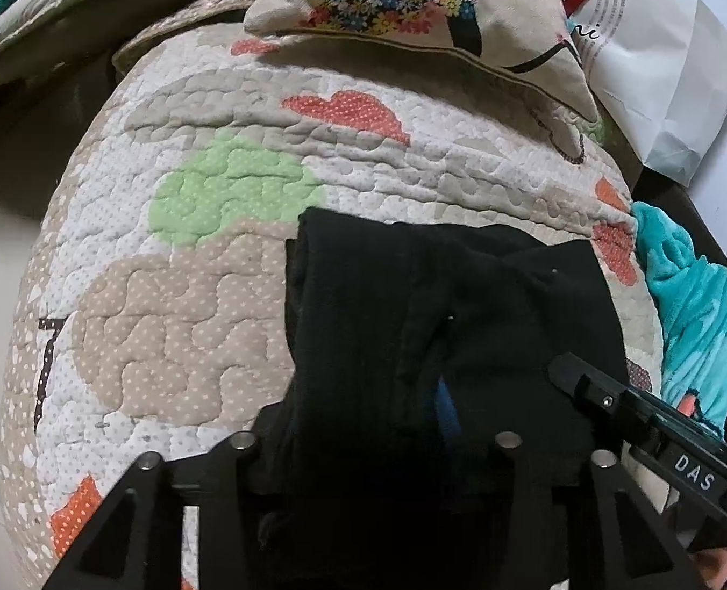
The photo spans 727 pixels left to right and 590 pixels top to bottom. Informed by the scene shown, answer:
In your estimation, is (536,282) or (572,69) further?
(572,69)

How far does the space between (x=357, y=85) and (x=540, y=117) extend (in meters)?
0.254

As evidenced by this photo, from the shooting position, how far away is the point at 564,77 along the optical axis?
0.782ft

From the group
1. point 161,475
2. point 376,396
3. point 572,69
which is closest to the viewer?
point 161,475

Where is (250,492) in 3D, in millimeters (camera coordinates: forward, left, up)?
(64, 27, -46)

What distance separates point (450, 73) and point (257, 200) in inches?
10.99

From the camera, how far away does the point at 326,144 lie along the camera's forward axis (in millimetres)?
198

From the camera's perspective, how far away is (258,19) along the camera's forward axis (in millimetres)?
183

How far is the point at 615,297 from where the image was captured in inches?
10.55

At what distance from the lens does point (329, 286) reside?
0.118 meters

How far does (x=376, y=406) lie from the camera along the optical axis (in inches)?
4.15

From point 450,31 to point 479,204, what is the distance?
16.0 cm

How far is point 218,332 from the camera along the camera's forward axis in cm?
13.9

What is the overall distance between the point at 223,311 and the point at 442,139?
0.219m

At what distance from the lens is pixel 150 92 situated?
0.593 feet

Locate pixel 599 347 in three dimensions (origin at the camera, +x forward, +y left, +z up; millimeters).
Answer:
(143, -127, -29)

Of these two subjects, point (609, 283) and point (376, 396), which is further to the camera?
point (609, 283)

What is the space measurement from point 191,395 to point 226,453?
0.067 metres

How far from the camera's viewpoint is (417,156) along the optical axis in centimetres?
21.1

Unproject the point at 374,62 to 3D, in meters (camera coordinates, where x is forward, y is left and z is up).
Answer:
(0.265, -0.009, 0.228)

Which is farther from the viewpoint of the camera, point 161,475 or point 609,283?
point 609,283

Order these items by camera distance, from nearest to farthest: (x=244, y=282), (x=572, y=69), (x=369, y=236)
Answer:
(x=369, y=236) < (x=244, y=282) < (x=572, y=69)

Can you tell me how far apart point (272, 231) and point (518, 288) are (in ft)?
0.420
